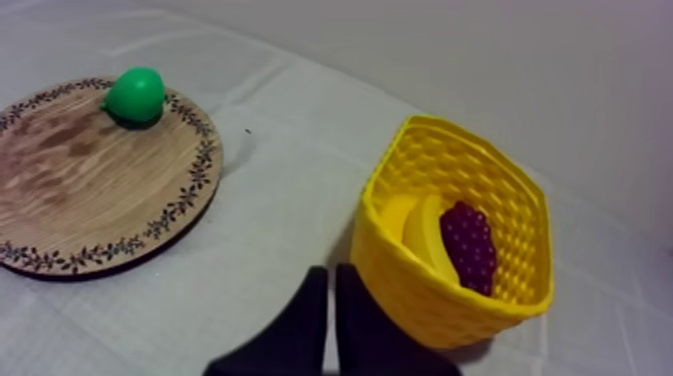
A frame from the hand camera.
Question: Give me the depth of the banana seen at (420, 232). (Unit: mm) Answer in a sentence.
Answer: In camera coordinates, the banana seen at (420, 232) has a depth of 381 millimeters.

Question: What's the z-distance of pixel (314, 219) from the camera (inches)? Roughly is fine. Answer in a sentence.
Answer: The distance between the lens and pixel (314, 219) is 15 inches.

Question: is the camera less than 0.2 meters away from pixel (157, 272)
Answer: no

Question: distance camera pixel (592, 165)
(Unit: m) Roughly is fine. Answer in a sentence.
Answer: The camera is separated from pixel (592, 165) by 0.60 meters.

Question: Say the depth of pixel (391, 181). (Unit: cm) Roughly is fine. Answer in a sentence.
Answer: Along the camera's viewing axis, pixel (391, 181) is 42 centimeters out.

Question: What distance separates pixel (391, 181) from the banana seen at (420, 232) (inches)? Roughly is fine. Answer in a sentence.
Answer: The segment joining pixel (391, 181) and the banana seen at (420, 232) has a length of 3 inches.

